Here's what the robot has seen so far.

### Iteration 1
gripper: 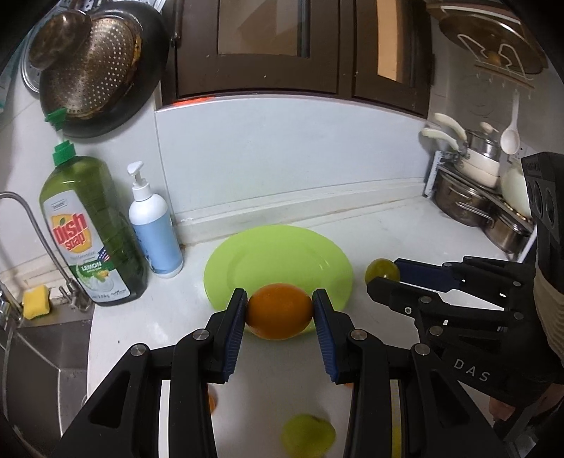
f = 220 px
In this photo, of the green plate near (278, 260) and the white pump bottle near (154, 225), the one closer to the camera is the white pump bottle.

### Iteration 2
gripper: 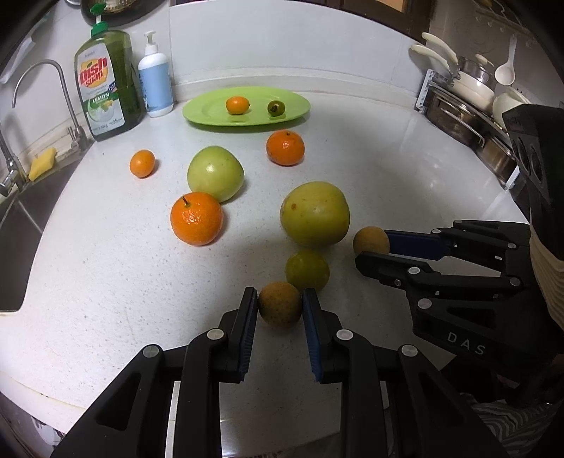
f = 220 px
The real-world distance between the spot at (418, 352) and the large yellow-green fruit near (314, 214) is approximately 10 cm.
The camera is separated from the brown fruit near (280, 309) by 11 cm.

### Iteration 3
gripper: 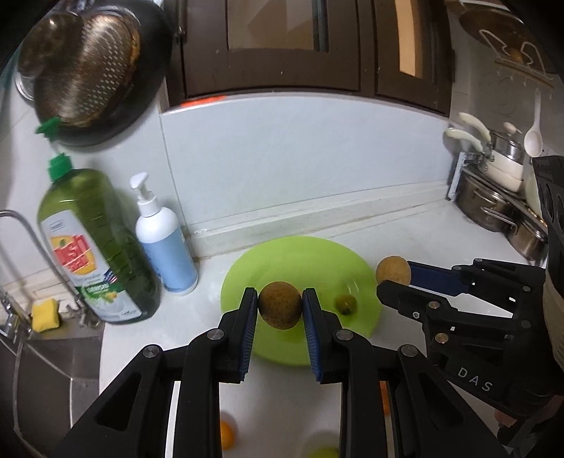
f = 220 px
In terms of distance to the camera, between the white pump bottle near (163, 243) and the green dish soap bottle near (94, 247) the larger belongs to the white pump bottle.
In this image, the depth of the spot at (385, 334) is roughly 24 cm.
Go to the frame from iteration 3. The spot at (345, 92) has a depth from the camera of 35 cm.
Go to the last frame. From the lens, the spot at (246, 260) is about 34 cm away.
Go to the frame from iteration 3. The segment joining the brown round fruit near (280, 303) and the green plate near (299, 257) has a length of 24 cm.
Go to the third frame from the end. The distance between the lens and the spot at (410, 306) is 11 cm.
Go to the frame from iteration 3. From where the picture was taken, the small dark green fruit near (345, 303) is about 26 cm away.
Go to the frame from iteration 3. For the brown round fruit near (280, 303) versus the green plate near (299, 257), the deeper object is the green plate.
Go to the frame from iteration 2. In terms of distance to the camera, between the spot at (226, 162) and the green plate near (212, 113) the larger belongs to the green plate near (212, 113).
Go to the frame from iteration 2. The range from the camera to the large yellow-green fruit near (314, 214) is 14 cm.
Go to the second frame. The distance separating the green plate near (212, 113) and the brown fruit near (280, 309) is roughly 35 cm.
